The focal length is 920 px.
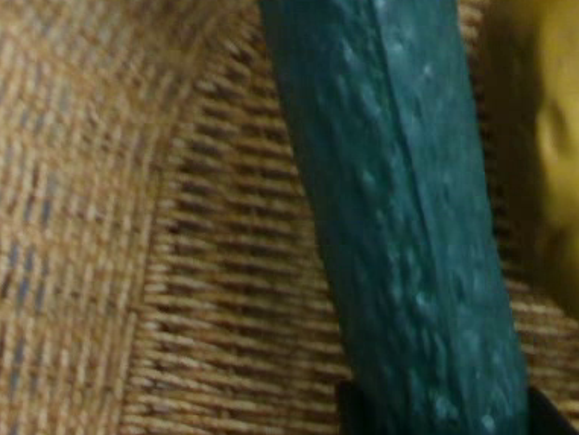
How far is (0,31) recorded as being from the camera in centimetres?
21.4

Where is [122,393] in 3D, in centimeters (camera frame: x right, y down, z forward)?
(-4.2, 4.4, 22.8)

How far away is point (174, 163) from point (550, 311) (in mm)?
102

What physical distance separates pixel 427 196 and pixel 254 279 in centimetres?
9.7

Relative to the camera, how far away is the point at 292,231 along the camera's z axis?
0.238 metres

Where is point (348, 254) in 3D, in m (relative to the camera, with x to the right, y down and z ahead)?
(0.010, 0.006, 0.150)

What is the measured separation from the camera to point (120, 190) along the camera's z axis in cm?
23.6

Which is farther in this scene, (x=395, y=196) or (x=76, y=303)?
(x=76, y=303)

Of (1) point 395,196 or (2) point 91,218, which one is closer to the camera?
(1) point 395,196

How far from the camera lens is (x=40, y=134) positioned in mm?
223

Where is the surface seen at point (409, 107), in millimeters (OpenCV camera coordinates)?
(19, -17, 145)

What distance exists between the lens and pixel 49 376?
0.219 metres

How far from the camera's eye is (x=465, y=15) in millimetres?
239

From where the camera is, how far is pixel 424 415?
0.147 metres

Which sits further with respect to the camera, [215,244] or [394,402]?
[215,244]

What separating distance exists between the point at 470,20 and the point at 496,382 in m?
0.119

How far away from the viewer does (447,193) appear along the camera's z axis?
0.482ft

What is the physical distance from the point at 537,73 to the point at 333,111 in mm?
57

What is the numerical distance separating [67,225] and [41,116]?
0.027 metres

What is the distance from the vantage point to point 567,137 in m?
0.179
